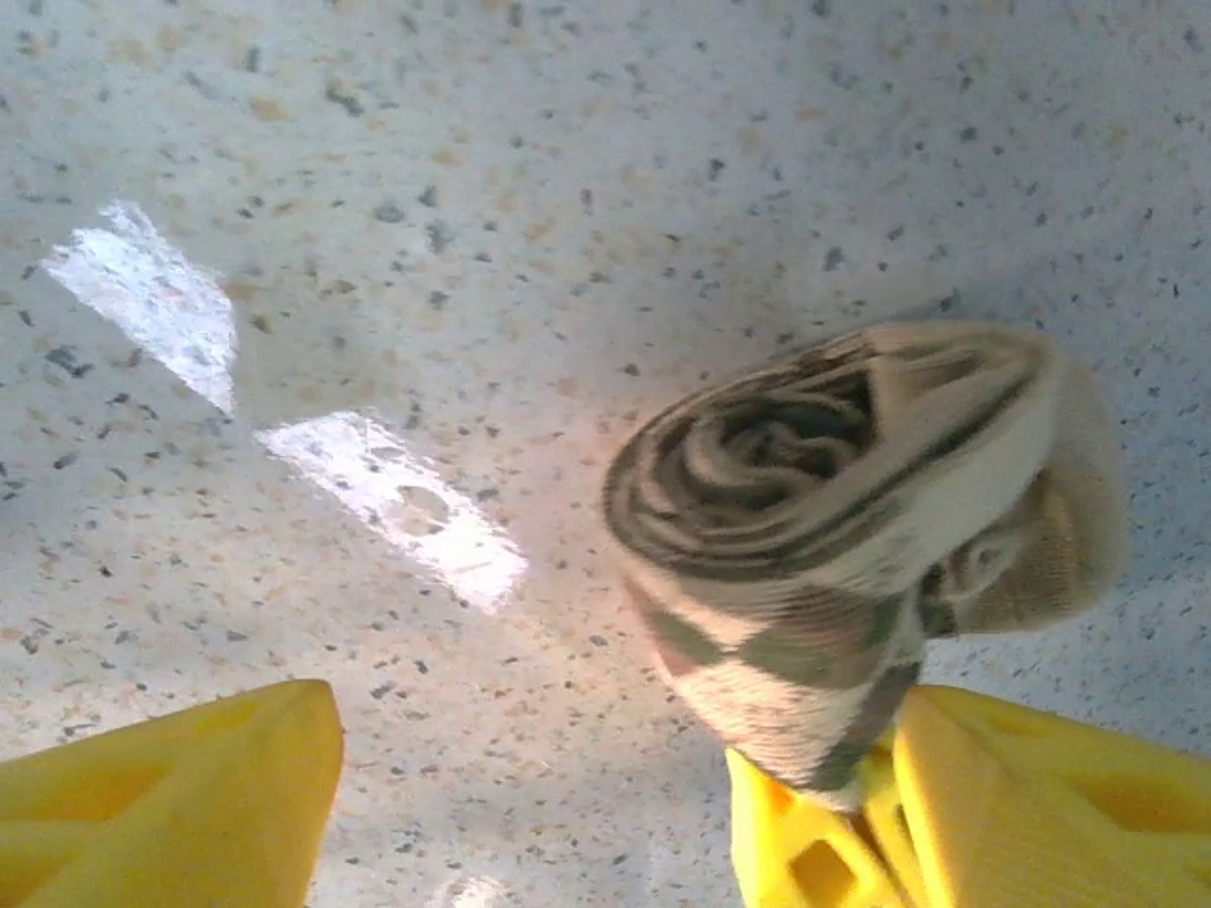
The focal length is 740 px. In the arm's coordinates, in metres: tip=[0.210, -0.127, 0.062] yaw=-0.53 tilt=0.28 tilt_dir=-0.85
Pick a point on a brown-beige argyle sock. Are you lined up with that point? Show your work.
Brown-beige argyle sock: pixel (833, 511)
Where the gripper would land: (540, 486)
Gap right in the image ≈ 0.033 m
Gap up in the image ≈ 0.018 m (as if seen from straight overhead; perspective puts the point's pixel below the landing spot)
Image right, in the arm's axes = (cos(yaw), sin(yaw)) = (cos(-0.53), sin(-0.53)) = (0.863, -0.506)
Image up, in the arm's axes = (-sin(yaw), cos(yaw)) = (0.506, 0.863)
Move = gap right × image right + gap up × image up = 0.033 × (0.863, -0.506) + 0.018 × (0.506, 0.863) = (0.038, -0.001) m
Goal = tip + move = (0.210, -0.127) + (0.038, -0.001) = (0.248, -0.128) m
Distance to move = √(0.038² + (-0.001)²) = 0.038 m
Lined up (within 0.02 m)? 0.038 ≥ 0.02, so no
